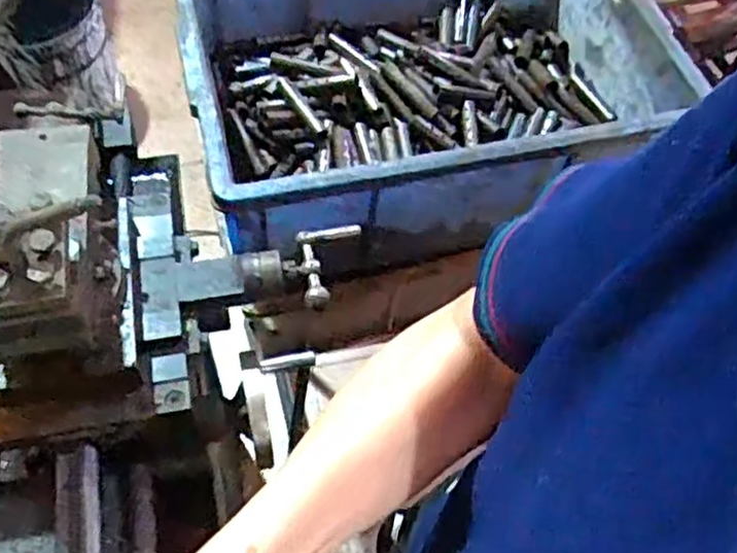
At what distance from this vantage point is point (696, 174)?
0.240m

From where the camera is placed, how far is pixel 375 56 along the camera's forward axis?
2.841 ft

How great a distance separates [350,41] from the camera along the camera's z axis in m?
0.877

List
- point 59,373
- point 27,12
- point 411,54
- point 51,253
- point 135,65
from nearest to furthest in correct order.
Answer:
point 51,253 → point 59,373 → point 411,54 → point 27,12 → point 135,65

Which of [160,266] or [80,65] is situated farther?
[80,65]

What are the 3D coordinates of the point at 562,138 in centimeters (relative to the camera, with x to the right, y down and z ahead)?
(17.6, -12.5, 67.0)

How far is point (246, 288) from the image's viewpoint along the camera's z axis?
0.564 metres

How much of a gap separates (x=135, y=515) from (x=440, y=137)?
1.569 ft

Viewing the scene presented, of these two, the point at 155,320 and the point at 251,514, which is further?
the point at 155,320

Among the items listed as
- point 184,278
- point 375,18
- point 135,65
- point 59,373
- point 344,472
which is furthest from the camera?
point 135,65

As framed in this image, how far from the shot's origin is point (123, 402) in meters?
0.512

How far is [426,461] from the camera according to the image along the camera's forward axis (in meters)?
0.379

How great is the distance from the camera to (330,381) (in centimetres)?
154.1

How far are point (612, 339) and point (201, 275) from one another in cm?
37.2

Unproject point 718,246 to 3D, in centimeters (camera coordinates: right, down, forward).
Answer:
(10.8, -0.9, 22.7)

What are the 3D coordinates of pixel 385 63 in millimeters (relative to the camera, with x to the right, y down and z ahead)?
(19, -243, 838)

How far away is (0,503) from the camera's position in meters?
0.548

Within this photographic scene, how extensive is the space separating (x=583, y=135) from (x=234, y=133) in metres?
0.346

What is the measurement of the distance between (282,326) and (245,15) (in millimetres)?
366

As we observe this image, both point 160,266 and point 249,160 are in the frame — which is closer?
point 160,266

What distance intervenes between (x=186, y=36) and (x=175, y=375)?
0.355 meters

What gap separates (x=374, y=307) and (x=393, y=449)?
1.724 ft

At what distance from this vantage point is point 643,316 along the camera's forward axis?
0.253 m
